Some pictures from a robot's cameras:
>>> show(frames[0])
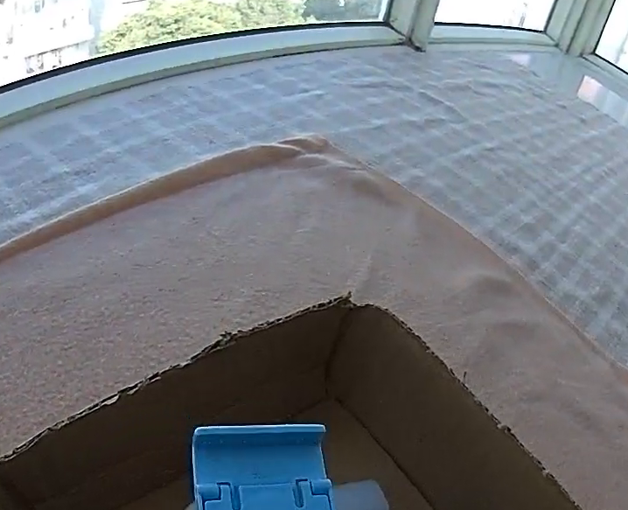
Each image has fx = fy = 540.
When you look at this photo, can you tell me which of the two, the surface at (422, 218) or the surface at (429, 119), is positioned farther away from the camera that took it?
the surface at (429, 119)
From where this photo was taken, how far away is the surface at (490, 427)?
19.0 centimetres
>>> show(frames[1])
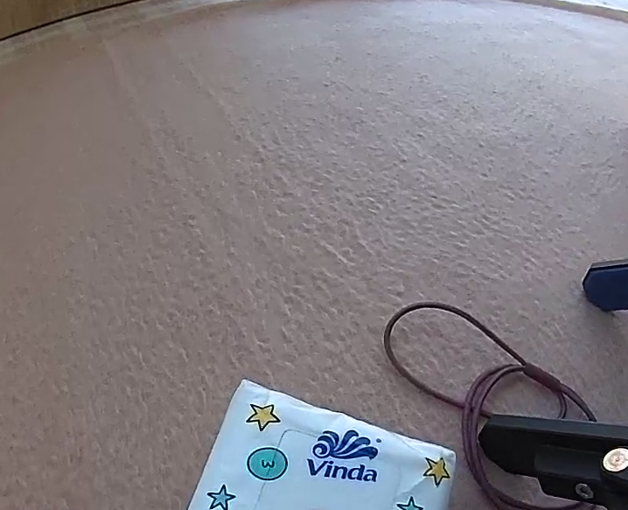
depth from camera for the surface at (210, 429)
13.7 centimetres
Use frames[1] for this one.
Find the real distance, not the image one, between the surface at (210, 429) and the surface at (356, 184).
11.3 centimetres
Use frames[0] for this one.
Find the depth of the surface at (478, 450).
19.5 centimetres
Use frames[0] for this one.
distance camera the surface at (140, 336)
26.8 centimetres
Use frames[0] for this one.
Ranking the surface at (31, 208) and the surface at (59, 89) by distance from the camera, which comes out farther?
the surface at (59, 89)
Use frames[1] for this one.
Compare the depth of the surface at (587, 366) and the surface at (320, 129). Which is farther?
the surface at (320, 129)
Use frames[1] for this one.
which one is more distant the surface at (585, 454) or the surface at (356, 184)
the surface at (356, 184)
